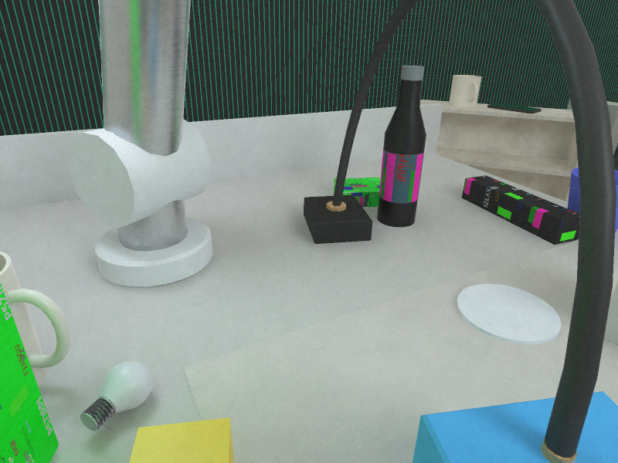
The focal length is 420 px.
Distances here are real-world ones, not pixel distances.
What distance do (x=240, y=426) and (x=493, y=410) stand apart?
0.189 metres

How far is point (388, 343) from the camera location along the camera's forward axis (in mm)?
409

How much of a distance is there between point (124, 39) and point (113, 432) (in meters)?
0.335

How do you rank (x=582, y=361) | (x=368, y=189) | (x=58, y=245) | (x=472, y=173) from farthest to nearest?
(x=472, y=173) → (x=368, y=189) → (x=58, y=245) → (x=582, y=361)

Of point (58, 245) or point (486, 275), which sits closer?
point (486, 275)

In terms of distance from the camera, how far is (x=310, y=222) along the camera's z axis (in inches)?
24.44

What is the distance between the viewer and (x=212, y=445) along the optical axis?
0.803 feet

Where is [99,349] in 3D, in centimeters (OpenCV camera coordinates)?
(-19.8, 11.2, 39.6)

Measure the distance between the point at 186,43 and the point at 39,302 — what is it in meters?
0.280

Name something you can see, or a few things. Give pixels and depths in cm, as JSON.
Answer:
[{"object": "box", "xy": [523, 209], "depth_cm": 64.6}, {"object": "coaster", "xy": [508, 314], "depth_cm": 44.6}, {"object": "bulb", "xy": [119, 393], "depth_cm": 31.5}, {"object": "bottle", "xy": [403, 153], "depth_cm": 60.3}]

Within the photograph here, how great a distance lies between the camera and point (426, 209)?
71.9 centimetres

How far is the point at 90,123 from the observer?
2332 millimetres

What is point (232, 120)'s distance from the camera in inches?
31.60

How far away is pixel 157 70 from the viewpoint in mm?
406

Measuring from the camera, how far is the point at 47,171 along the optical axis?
700mm

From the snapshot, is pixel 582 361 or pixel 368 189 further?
pixel 368 189

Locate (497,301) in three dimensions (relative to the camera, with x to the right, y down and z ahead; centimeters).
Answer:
(21.0, 7.8, 46.7)

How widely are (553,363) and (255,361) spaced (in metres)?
0.274
